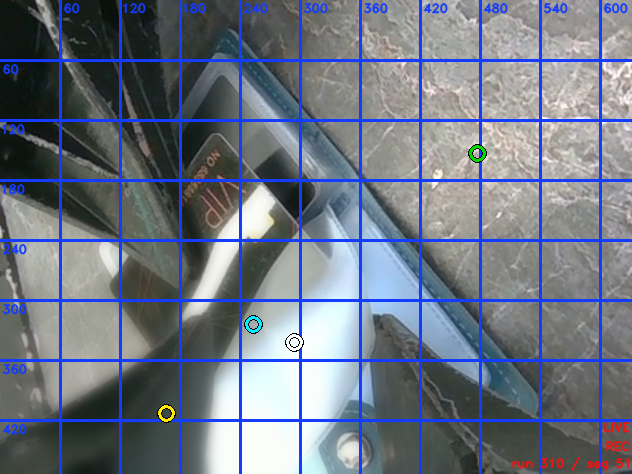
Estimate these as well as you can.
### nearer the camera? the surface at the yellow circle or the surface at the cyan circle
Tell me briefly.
It's the surface at the yellow circle.

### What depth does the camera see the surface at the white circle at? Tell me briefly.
Roughly 17.2 cm.

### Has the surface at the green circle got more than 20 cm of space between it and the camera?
No.

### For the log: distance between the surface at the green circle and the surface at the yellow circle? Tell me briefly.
Estimated: 10.9 cm.

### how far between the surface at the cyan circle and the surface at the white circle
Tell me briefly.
Roughly 1.8 cm in a straight line.

